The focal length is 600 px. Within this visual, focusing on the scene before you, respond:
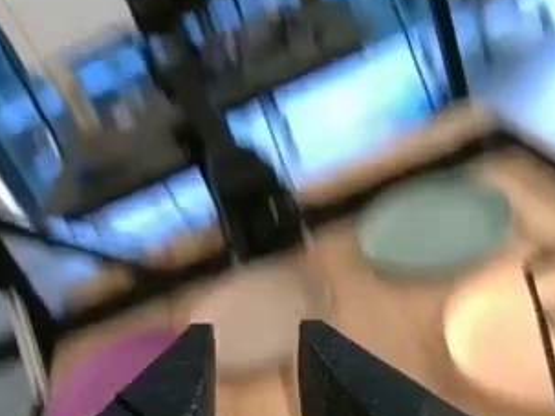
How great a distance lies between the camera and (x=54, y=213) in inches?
46.34

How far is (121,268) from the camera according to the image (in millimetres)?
882

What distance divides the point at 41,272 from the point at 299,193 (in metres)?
0.426

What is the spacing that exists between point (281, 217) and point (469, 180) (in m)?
0.254

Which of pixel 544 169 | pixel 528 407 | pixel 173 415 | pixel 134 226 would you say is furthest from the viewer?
pixel 134 226

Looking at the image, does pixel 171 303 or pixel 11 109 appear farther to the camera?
pixel 11 109

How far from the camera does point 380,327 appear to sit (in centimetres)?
66.8

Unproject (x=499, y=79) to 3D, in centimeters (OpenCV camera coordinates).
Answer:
(105.5, -61.3, 306.5)

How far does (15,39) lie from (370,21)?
230.1 centimetres

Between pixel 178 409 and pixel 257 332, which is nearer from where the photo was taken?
pixel 178 409

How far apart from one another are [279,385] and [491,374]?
0.213 meters

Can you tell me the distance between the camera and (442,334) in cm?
63.1

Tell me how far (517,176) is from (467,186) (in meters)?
0.064

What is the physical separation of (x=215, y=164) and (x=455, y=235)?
0.317 meters

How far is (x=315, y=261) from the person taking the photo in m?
0.821

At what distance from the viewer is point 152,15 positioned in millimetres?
626

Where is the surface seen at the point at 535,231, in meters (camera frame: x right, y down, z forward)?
(0.292, 0.029, 0.719)

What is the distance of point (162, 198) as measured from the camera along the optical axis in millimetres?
1184

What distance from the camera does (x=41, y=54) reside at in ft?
9.580

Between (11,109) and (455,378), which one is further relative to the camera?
(11,109)

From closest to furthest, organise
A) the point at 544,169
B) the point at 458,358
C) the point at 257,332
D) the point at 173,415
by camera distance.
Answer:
the point at 173,415, the point at 458,358, the point at 257,332, the point at 544,169

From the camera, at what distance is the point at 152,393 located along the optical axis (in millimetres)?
72

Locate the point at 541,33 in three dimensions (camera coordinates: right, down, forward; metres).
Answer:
(1.320, -0.876, 3.254)
